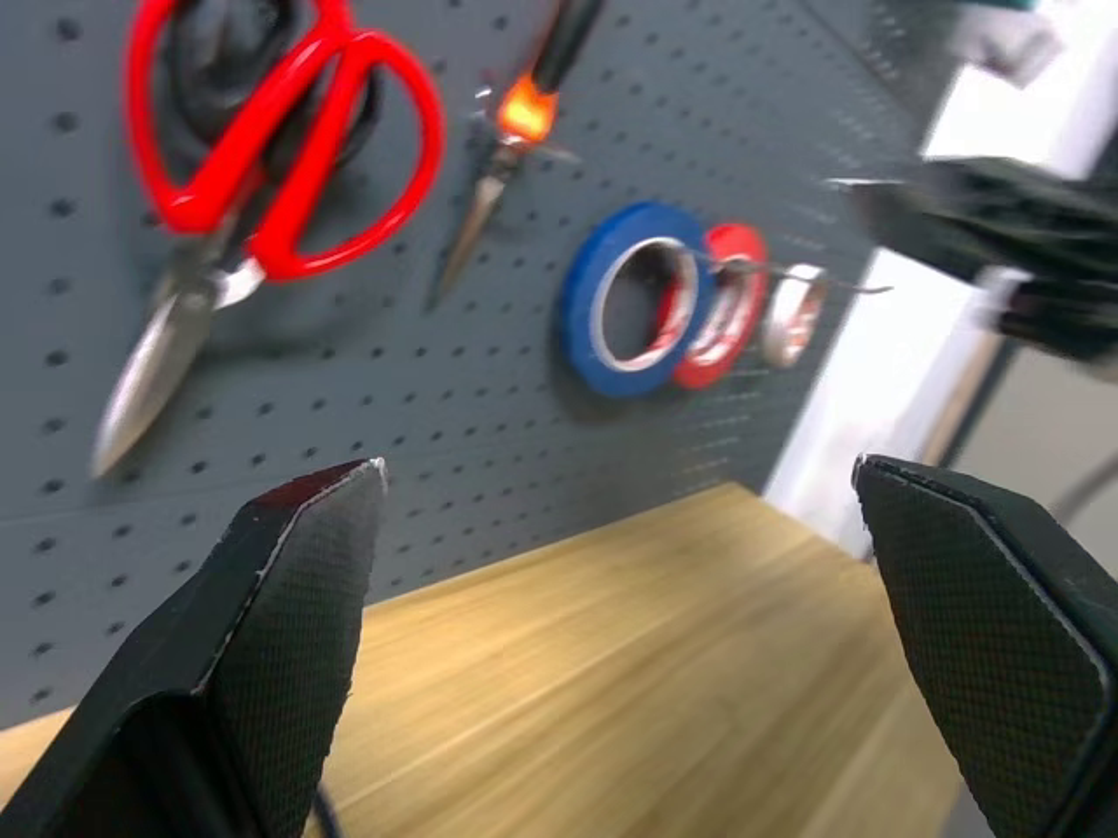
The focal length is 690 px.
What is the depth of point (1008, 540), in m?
0.072
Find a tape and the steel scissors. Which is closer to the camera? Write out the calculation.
Tape: at (647, 226), depth ~ 38.1 cm
Steel scissors: at (207, 205), depth ~ 20.1 cm
Depths: 20.1 < 38.1
Answer: steel scissors
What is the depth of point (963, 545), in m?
0.078
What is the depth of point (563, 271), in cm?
36.6
